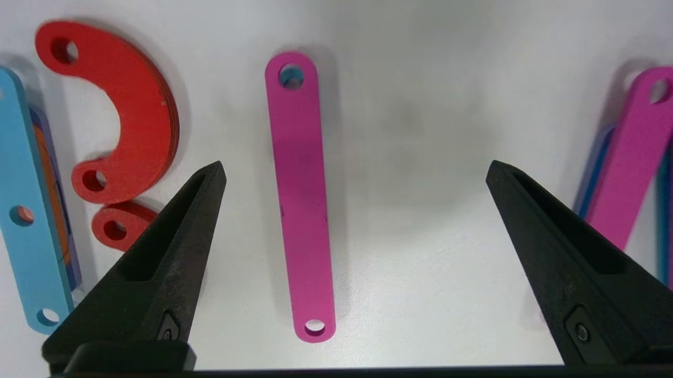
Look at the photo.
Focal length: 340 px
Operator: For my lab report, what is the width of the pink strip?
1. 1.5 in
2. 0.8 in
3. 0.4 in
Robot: 2
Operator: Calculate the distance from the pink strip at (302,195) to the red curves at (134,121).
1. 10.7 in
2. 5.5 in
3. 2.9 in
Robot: 3
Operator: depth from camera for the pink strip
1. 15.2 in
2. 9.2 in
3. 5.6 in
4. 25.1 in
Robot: 3
